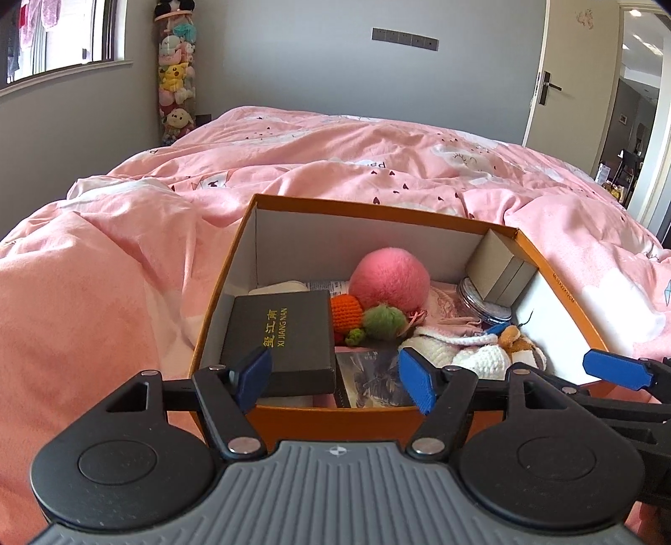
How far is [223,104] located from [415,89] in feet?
4.380

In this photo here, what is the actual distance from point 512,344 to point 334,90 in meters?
2.049

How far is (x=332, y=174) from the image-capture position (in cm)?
49.1

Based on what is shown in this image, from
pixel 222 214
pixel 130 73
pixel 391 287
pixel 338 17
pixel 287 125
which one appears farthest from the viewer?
pixel 338 17

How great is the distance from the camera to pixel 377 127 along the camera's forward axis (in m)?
0.762

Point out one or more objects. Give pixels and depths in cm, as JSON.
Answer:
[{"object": "black case", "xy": [279, 339], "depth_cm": 19.7}]

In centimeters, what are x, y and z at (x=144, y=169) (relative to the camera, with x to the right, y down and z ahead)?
(-42.8, -24.5, 56.7)

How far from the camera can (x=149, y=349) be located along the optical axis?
9.01 inches

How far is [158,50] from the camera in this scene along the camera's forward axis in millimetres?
1432

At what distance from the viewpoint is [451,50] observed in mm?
1556

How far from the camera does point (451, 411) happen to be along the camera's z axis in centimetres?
7.2

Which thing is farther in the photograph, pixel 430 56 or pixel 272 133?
pixel 430 56

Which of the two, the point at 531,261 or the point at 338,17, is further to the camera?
the point at 338,17

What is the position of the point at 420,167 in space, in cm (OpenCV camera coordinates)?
(20.5, -27.3, 71.3)

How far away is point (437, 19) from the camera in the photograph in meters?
1.435

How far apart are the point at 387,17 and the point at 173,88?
4.819ft

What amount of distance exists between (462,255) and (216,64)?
2.207 metres

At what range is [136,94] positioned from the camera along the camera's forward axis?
139.3 centimetres
